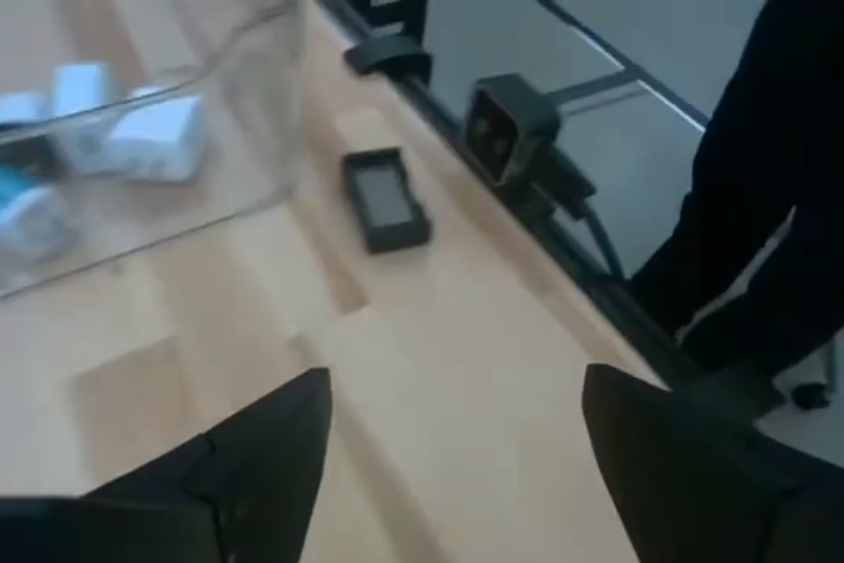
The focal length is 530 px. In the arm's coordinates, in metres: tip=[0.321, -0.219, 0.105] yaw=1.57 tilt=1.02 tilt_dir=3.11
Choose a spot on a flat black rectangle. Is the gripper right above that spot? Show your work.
Flat black rectangle: at (386, 199)
Going straight down, the gripper lands at: (426, 542)
Gap right in the image ~ -0.023 m
Gap up in the image ~ 0.179 m
Image right, in the arm's axes = (cos(yaw), sin(yaw)) = (cos(1.57), sin(1.57)) = (0.001, 1.000)
Image up, in the arm's axes = (-sin(yaw), cos(yaw)) = (-1.000, 0.001)
Move = gap right * image right + gap up * image up = -0.023 * (0.001, 1.000) + 0.179 * (-1.000, 0.001) = (-0.179, -0.023) m
Target = tip + move = (0.321, -0.219) + (-0.179, -0.023) = (0.142, -0.242) m
Length of the move = sqrt((-0.179)**2 + (-0.023)**2) = 0.180 m
Lined up (within 0.02 m)? 0.180 >= 0.02, so no
